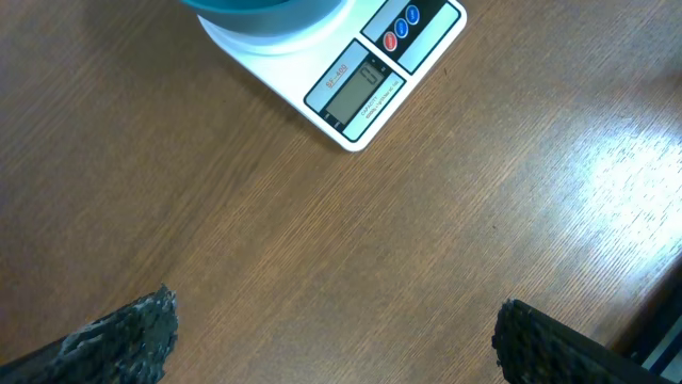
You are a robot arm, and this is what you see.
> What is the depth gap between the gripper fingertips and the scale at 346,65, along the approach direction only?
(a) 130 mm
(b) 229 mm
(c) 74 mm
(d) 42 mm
b
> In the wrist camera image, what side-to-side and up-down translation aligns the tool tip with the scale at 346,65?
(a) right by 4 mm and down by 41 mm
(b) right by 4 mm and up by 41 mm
b
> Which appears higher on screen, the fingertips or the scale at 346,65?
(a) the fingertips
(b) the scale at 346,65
b
